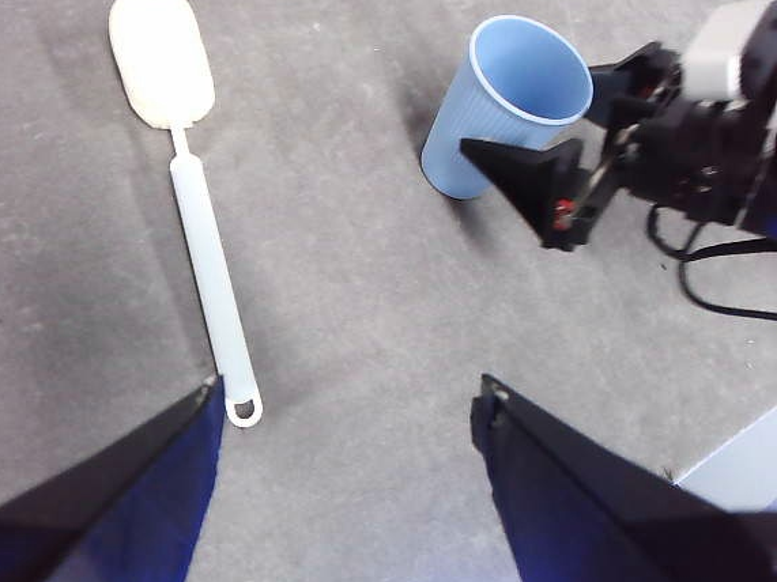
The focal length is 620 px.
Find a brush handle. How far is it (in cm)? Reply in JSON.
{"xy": [185, 169], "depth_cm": 37.7}
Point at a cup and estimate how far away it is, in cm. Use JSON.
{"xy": [521, 87], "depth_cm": 42.5}
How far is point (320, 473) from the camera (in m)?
0.341
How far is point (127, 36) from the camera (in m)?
0.364
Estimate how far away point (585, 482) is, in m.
0.088
